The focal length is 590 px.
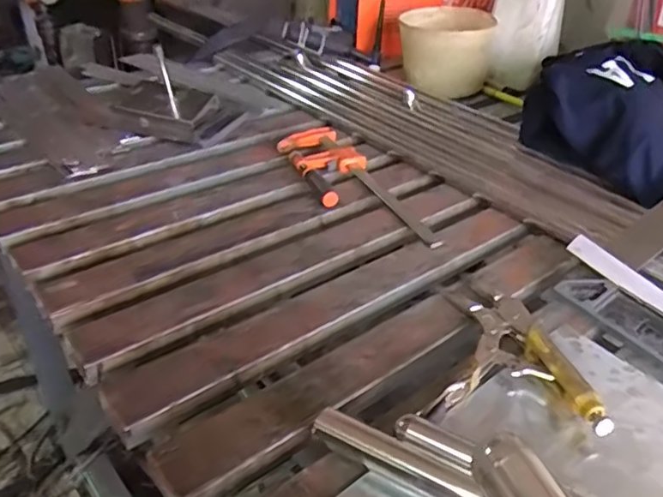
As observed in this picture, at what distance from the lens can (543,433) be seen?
42.4 cm

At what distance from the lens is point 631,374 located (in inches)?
18.63

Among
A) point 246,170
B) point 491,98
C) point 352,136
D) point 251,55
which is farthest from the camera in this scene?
point 251,55

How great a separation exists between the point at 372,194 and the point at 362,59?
1.453 ft

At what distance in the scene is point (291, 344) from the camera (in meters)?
0.50

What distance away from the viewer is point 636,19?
969 millimetres

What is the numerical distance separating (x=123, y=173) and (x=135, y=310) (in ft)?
0.86

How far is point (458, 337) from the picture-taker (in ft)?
1.69

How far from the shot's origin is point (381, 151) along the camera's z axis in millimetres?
822

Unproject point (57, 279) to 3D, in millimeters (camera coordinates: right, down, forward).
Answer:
(-256, 29, 571)

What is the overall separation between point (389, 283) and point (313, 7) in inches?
52.03

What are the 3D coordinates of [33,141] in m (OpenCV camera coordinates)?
(-0.375, -0.135, 0.772)

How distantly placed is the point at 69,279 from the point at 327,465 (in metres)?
0.32

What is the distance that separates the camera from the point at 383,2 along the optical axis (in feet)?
3.45

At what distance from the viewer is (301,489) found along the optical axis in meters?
0.38

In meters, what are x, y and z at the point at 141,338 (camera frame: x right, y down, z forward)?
(-0.156, 0.074, 0.497)

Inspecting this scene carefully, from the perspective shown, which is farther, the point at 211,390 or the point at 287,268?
the point at 287,268

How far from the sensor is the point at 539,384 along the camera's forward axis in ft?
1.52

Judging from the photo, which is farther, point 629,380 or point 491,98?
point 491,98

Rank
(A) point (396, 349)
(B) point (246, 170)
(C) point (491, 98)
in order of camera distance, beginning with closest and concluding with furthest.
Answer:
(A) point (396, 349) < (B) point (246, 170) < (C) point (491, 98)

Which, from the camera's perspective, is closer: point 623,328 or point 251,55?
point 623,328

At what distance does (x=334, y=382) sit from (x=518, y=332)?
0.541ft
